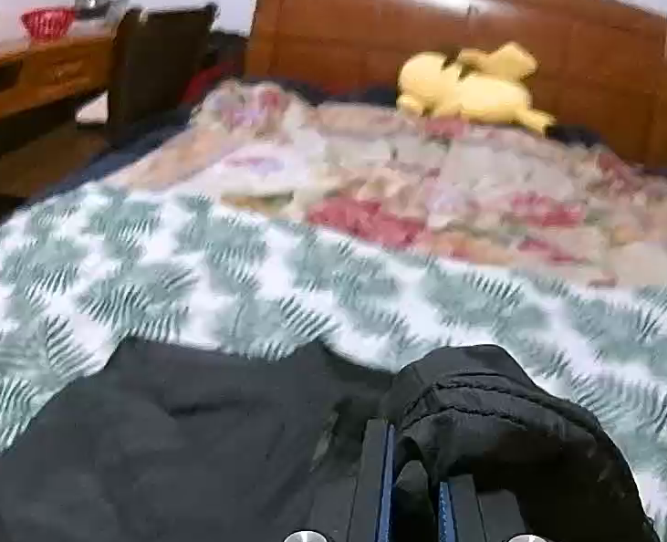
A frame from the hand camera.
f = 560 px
How much farther than the point at column 642, row 453 is the point at column 423, row 34 from the camera? I need it in centimetres. Leave out the unit.
=> 116.0
How much farther than the point at column 277, row 343 is the point at column 119, row 203 from the camera? I need it in centimetres. Leave out the unit.
=> 36.1
How much farther than the point at column 83, row 466 is the point at column 350, row 214 from the camera? I need it in centimetres. Leave out the unit.
=> 59.0
How far does the point at column 558, row 247 lie from the point of view of this shot? I need it in centimetres. Leave out the unit.
=> 95.1
